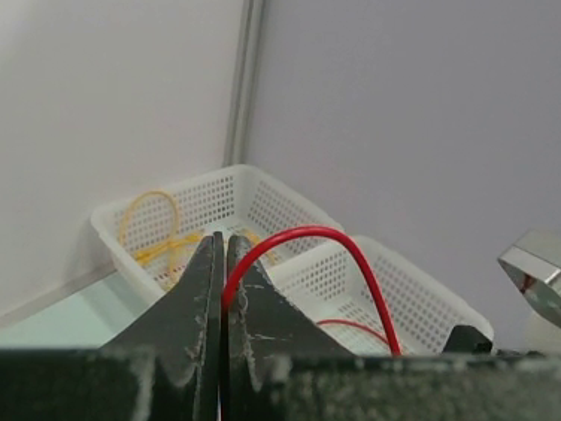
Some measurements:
[INFO] range offset the spot at pixel (281, 187) behind the spot at pixel (405, 193): 148 millimetres
[INFO] the spot at pixel (118, 236) camera range: 910 millimetres
[INFO] measured depth of the spot at pixel (327, 199): 1005 millimetres
[INFO] more remote of the spot at pixel (457, 114) and the spot at pixel (240, 158): the spot at pixel (240, 158)
[INFO] line length the spot at pixel (118, 236) to the spot at pixel (327, 199): 354 millimetres
[INFO] depth at the spot at pixel (164, 351): 79 millimetres
